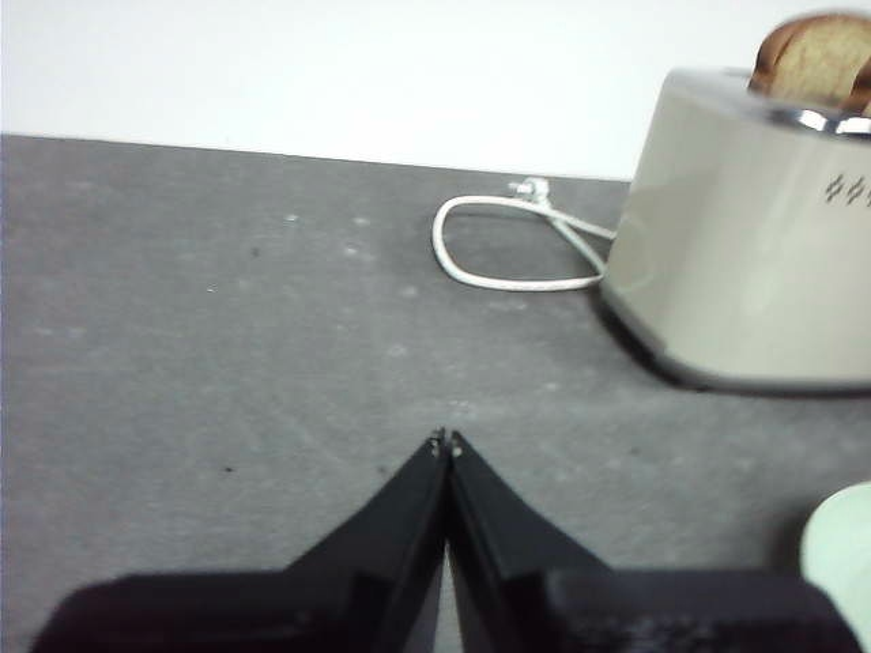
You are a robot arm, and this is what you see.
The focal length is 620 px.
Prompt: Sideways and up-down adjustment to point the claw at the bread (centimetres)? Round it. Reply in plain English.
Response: To line the gripper up with the bread, it should move 24 centimeters to the right and 9 centimeters up.

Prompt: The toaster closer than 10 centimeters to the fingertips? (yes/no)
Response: No.

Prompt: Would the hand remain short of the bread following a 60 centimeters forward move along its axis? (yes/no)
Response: No.

